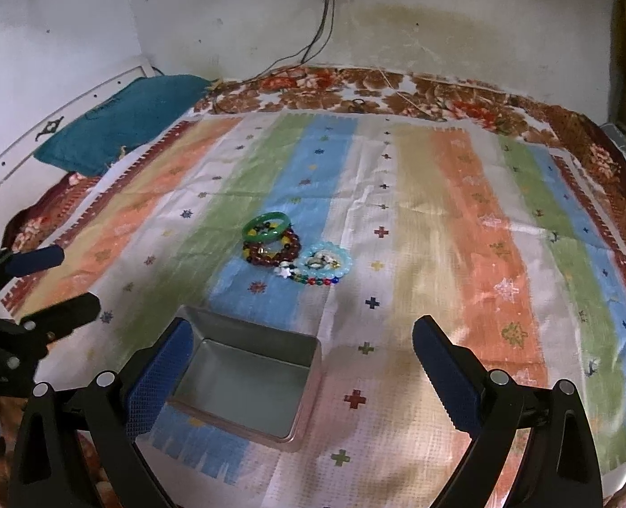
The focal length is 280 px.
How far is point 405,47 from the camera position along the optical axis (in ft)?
2.352

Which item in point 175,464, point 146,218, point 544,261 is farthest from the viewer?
point 146,218

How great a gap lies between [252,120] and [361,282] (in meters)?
0.611

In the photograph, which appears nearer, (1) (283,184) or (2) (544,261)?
(2) (544,261)

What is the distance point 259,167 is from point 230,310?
1.071 ft

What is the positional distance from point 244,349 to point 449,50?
104.7cm

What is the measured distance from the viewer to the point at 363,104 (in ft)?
2.402

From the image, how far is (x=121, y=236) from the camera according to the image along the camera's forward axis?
420mm

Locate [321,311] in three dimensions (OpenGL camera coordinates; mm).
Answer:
(10, -65, -308)

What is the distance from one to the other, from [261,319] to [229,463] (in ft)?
0.542

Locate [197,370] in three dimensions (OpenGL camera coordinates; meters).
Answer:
(-0.123, -0.126, -0.259)

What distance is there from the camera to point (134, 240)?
0.407 metres

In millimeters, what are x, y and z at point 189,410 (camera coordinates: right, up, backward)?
(-105, -136, -192)

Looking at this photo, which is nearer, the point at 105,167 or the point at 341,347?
the point at 341,347

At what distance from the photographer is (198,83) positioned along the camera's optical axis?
86.5cm

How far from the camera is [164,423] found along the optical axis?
210 millimetres

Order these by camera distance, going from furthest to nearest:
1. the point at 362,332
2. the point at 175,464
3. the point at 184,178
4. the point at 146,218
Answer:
the point at 184,178, the point at 146,218, the point at 362,332, the point at 175,464

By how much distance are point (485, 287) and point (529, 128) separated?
0.690m

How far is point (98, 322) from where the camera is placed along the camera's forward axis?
288mm

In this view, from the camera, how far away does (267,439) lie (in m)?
0.158

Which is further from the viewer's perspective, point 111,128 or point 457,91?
point 457,91

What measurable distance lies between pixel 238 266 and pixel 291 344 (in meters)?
0.163

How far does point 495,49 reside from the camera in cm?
59.6
